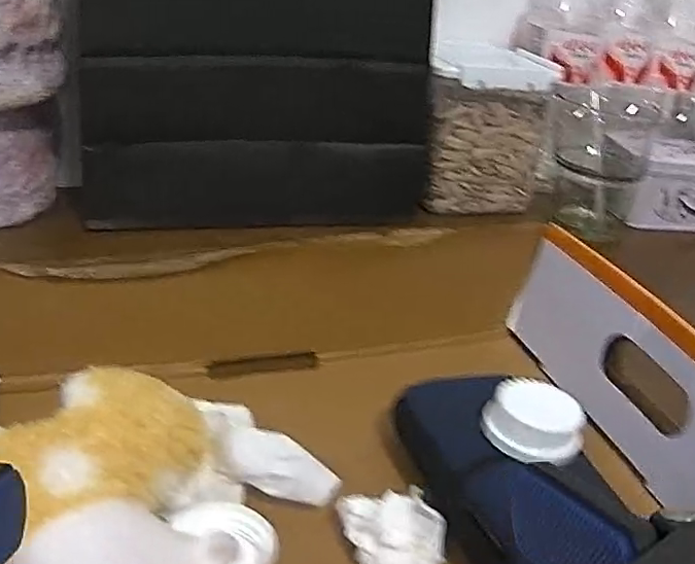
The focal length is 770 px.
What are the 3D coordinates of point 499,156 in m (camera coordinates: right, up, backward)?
(0.123, 0.100, -0.605)

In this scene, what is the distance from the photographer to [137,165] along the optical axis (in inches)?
21.02

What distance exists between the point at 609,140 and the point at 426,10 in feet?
0.662

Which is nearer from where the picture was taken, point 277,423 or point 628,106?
point 277,423

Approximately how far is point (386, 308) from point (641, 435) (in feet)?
0.493

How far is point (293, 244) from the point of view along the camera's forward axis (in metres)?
0.376

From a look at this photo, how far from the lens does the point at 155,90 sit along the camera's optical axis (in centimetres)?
51.6

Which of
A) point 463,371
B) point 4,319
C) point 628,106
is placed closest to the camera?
point 4,319

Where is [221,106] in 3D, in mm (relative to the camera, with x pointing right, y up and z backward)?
(-88, 125, -532)

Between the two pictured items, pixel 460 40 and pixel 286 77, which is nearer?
pixel 286 77

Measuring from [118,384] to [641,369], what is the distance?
23.8cm

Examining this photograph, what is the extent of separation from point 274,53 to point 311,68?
0.094 feet

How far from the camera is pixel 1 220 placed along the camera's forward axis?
535 millimetres

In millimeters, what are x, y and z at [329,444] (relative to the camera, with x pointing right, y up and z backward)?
(-7, -75, -350)

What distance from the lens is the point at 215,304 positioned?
0.377m

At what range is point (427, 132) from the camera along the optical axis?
0.571m

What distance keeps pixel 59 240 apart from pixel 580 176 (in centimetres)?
40.8

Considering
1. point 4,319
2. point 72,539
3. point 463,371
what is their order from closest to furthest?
point 72,539 < point 4,319 < point 463,371

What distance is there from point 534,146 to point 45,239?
15.26 inches

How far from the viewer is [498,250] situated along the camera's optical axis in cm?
41.9

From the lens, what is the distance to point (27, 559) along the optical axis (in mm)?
215

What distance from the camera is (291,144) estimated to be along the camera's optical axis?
55.4 cm

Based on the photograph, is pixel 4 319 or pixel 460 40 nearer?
pixel 4 319
